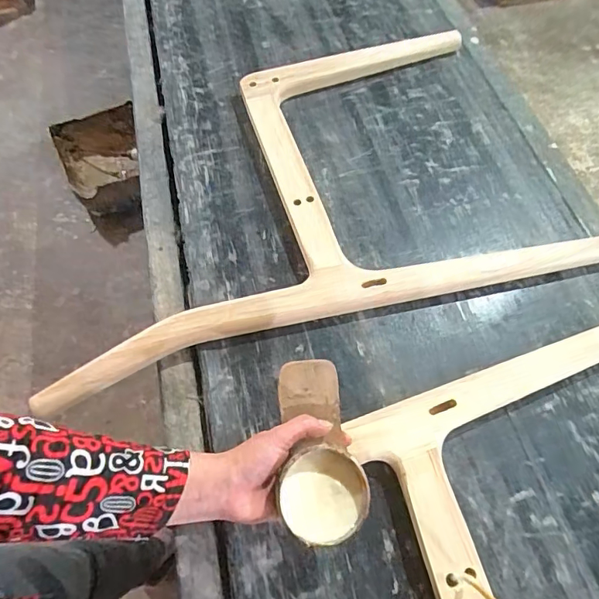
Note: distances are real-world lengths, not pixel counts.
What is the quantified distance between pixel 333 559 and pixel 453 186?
547 mm

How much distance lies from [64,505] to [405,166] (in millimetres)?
636

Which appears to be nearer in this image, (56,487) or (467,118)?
(56,487)

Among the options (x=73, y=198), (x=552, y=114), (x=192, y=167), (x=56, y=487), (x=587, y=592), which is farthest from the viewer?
(x=552, y=114)

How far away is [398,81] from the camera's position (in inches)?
33.49

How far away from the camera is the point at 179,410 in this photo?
1.891 ft

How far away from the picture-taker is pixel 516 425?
1.807 feet

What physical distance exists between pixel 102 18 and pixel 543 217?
1958 mm

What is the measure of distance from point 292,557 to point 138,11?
974 millimetres

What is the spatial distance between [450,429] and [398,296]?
0.576 ft

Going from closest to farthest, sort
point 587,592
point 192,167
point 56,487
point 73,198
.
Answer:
point 56,487 → point 587,592 → point 192,167 → point 73,198

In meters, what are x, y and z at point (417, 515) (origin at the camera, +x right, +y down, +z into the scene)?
(0.123, 0.223, 0.485)

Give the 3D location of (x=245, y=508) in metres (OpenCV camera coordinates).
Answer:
(-0.046, 0.180, 0.410)

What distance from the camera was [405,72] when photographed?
85.7 cm

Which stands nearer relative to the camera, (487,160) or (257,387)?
(257,387)

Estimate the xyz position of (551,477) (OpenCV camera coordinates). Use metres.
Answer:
(0.286, 0.202, 0.524)

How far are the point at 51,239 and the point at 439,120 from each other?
1.24m

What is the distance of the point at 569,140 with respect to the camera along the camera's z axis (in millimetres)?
1716

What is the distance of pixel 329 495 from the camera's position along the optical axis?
1.401 ft

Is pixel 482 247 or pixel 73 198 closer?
pixel 482 247

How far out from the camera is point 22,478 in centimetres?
34.3

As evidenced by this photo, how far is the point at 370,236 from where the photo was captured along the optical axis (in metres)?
0.68

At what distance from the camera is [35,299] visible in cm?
139.8
